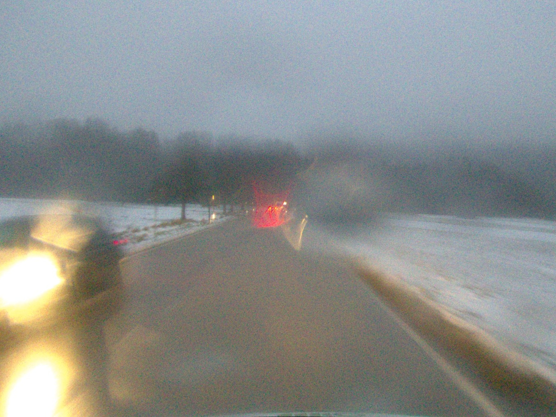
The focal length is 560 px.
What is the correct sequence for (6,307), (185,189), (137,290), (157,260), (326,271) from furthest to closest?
(185,189) > (157,260) > (326,271) > (137,290) > (6,307)

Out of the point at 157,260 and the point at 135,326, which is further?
the point at 157,260

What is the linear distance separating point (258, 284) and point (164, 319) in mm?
3501

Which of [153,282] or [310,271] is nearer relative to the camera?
[153,282]

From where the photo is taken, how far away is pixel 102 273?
9218 mm

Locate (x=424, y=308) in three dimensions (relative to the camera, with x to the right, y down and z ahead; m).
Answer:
(2.23, 1.44, 8.46)

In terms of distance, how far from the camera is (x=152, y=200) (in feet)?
93.3

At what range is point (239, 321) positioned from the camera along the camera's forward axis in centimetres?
754

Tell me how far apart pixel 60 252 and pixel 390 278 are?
22.6 ft

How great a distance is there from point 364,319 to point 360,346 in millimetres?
1415

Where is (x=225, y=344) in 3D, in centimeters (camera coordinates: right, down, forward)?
(-60, 148, 643)

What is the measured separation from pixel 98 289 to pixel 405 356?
5.21 metres

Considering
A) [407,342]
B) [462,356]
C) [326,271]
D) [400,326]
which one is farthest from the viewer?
[326,271]

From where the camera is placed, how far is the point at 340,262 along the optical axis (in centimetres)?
1545

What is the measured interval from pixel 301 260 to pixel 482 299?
6119 millimetres

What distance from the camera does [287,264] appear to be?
1488 centimetres

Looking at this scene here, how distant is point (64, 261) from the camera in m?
8.09

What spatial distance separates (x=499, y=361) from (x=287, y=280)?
20.7 feet

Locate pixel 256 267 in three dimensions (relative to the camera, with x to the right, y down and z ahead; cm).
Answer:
(-54, 143, 1420)

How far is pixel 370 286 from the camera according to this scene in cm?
1087

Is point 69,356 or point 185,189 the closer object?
point 69,356

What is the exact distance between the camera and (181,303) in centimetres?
894

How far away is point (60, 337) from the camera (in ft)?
25.3
